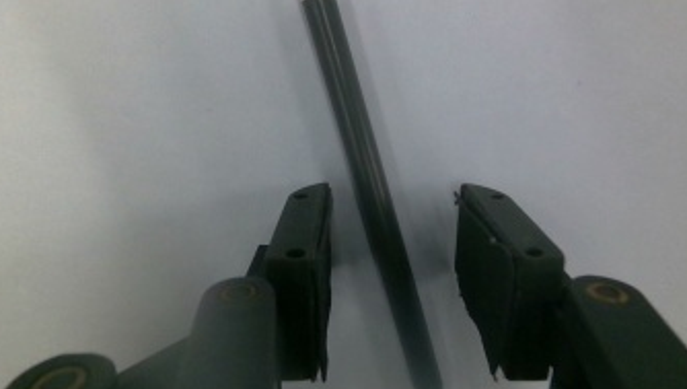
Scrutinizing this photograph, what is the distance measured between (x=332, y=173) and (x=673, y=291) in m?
0.091

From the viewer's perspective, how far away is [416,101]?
0.340 ft

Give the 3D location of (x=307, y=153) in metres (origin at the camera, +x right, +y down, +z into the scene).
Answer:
(-0.008, -0.010, 0.106)

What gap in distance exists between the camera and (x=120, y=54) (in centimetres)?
10.3

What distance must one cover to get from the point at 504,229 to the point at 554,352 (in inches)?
0.79

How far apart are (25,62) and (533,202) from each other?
12.3 centimetres

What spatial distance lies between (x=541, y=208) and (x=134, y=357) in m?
0.108

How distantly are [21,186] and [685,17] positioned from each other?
160mm

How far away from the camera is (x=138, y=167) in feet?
0.350

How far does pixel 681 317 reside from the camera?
0.366 ft

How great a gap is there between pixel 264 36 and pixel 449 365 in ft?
0.304

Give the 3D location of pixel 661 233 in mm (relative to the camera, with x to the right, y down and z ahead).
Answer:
(79, 10, 108)

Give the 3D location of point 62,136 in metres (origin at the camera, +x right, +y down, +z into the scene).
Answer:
(-0.066, -0.014, 0.106)

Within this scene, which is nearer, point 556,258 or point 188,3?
point 556,258

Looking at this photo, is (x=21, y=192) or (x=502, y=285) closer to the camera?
(x=502, y=285)

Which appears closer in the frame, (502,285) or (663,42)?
(502,285)

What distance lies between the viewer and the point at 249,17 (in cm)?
10.1

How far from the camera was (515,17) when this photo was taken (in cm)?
10.0

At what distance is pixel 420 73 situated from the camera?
102 mm

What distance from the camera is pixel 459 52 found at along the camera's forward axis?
0.333 ft

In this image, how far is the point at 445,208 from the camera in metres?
0.108
